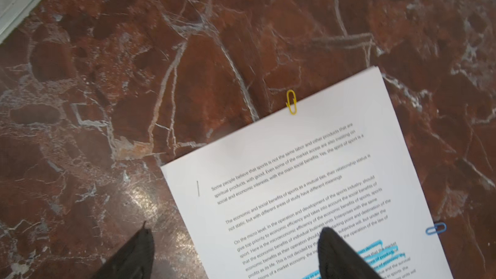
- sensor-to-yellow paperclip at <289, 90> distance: 184 millimetres
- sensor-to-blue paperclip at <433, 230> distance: 198 millimetres
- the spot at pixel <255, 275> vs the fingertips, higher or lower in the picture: Lower
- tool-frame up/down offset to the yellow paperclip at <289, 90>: 28 millimetres up
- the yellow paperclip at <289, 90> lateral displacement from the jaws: 49 millimetres to the right
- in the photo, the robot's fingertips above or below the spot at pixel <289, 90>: Below
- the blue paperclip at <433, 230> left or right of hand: Right
